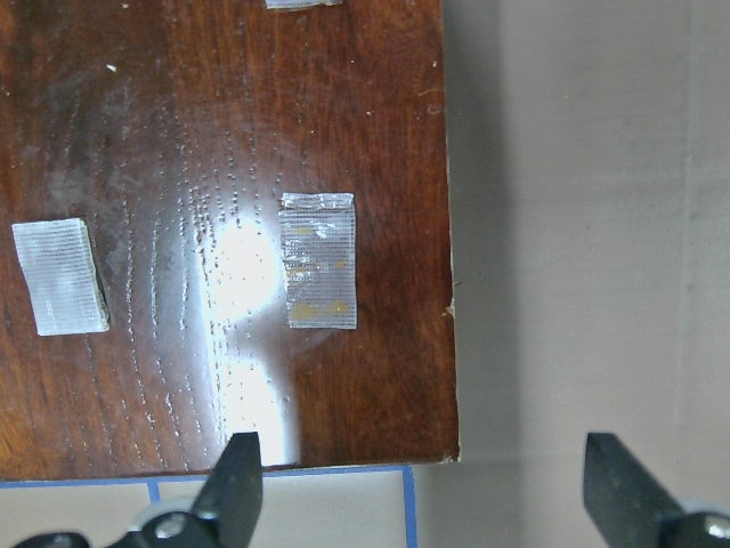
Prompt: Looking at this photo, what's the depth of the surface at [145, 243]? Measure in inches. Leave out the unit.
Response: 9.1

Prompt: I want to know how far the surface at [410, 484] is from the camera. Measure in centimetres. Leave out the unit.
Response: 48.1

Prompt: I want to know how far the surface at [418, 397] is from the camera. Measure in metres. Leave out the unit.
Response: 0.241

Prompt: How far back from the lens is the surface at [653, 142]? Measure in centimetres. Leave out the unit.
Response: 40.5

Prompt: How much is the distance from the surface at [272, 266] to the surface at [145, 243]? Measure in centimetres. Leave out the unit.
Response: 5.6

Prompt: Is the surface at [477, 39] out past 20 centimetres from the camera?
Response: yes

